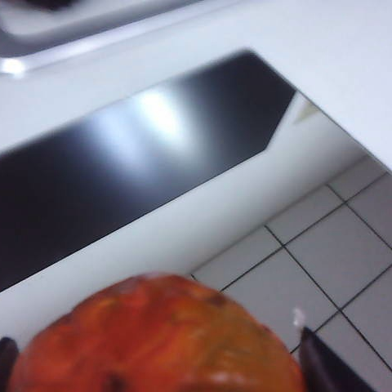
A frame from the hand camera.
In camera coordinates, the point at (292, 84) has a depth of 22.6 cm.
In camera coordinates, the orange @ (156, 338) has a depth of 7.3 cm.
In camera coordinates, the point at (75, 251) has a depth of 15.3 cm.
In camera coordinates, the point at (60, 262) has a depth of 15.0 cm.
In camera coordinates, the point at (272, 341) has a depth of 8.5 cm.
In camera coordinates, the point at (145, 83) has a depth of 21.3 cm.
